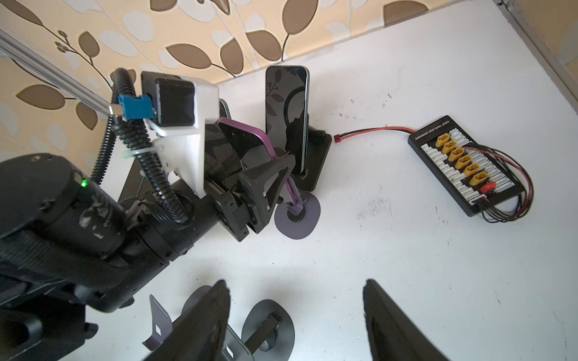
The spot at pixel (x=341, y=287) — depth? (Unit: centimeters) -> 29.5 centimeters
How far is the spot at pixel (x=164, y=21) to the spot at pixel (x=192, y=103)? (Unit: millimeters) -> 517 millimeters
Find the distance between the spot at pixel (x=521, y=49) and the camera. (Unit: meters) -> 0.348 meters
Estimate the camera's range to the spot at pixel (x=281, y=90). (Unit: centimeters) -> 29.2 centimeters
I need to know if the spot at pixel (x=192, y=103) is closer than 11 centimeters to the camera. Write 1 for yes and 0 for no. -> 0
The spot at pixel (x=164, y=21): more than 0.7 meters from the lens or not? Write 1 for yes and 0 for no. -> 0
